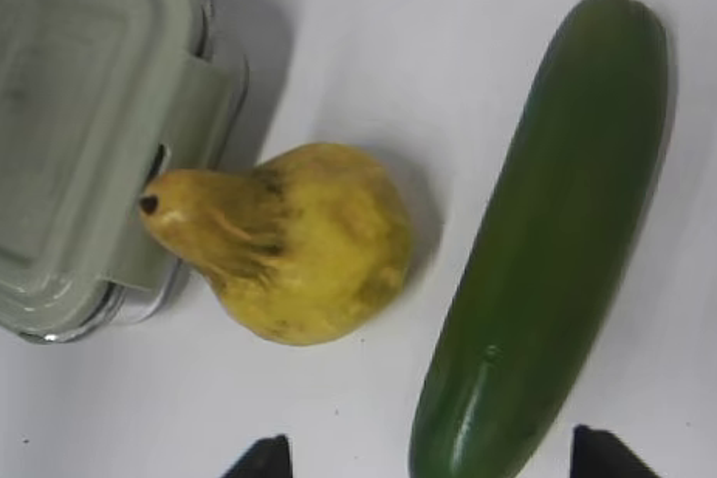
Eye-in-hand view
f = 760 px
Determine the distance from the cucumber located at (533, 297) to the pear located at (299, 240). [cm] Number only. 7.5
To pick up the pear located at (299, 240), how wide is it across (cm)? Number only. 7.3
